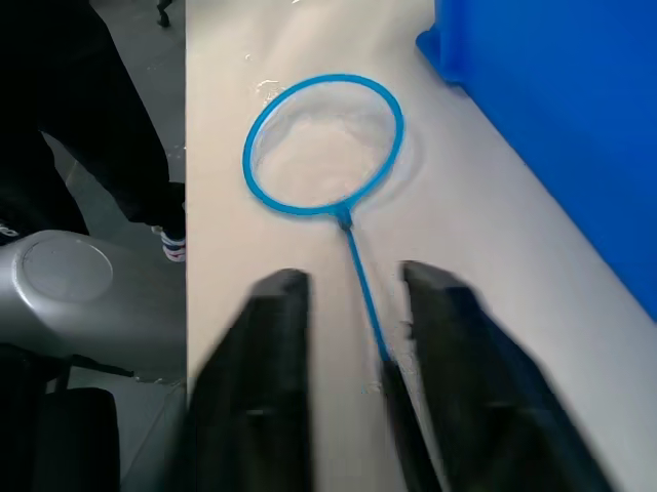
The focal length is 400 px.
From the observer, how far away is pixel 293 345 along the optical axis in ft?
0.22

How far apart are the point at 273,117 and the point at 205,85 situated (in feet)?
0.28

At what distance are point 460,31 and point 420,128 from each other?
0.04 m

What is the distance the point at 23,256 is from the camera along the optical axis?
10.70 inches

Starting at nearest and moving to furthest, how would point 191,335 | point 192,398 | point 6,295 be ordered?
point 192,398, point 191,335, point 6,295

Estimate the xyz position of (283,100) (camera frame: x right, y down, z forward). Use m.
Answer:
(-0.023, -0.073, 0.204)

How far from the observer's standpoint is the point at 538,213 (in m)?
0.14

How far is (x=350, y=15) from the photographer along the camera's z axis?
10.24 inches

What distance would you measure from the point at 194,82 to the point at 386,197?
17.8 centimetres

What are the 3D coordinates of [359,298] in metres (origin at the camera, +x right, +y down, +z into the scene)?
(0.010, 0.018, 0.135)

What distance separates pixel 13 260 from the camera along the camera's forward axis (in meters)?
0.27

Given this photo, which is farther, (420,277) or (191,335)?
(191,335)

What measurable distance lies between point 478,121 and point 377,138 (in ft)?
0.14

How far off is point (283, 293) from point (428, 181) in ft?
0.33

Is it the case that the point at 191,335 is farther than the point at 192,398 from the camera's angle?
Yes

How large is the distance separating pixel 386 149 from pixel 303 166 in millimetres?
38

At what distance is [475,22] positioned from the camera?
0.15 metres

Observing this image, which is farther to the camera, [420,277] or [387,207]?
[387,207]

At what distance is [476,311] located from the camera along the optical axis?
0.07m

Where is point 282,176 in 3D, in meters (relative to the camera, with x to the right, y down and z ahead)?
(-0.021, -0.031, 0.184)

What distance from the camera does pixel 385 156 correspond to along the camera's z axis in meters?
0.17

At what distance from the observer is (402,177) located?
164 millimetres

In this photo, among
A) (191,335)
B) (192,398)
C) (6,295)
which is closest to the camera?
(192,398)
